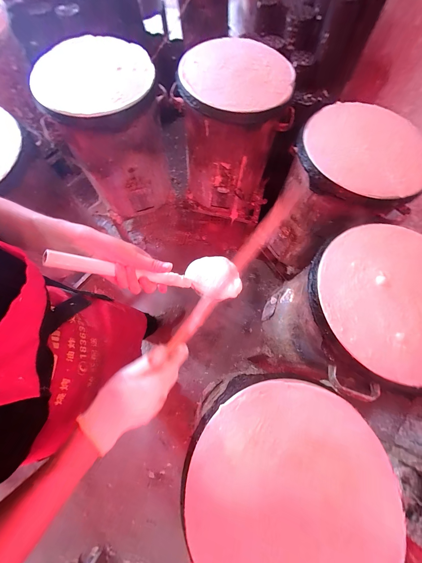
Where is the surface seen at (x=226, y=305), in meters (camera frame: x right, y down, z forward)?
(0.089, 0.142, 1.317)

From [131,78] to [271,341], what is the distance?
102.4 centimetres

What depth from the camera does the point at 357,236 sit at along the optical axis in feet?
1.868

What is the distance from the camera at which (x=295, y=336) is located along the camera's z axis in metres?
0.685

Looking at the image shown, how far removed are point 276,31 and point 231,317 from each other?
53.17 inches

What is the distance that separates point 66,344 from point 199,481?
33.1 cm

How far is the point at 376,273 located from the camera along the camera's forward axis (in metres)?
0.534

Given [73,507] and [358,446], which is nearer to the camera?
[358,446]

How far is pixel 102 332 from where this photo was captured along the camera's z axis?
0.481 meters

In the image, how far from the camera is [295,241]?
893 millimetres

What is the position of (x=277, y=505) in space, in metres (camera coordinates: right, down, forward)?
(0.116, 0.390, 0.396)

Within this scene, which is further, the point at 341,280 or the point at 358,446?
the point at 341,280

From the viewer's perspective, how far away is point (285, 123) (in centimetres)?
82.7

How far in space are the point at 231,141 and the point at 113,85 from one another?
400 mm

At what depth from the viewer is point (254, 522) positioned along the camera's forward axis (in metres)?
0.391

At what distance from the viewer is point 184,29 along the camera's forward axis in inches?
59.39

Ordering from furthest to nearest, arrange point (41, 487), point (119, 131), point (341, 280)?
point (119, 131) → point (341, 280) → point (41, 487)

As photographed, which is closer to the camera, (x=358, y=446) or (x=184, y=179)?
(x=358, y=446)

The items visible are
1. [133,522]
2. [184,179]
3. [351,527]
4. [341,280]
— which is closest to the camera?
[351,527]

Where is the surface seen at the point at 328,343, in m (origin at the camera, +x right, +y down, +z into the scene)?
(0.262, 0.138, 0.506)

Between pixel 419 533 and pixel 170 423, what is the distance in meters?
0.898

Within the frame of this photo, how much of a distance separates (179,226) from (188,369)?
2.823 ft

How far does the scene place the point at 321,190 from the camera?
66.6cm
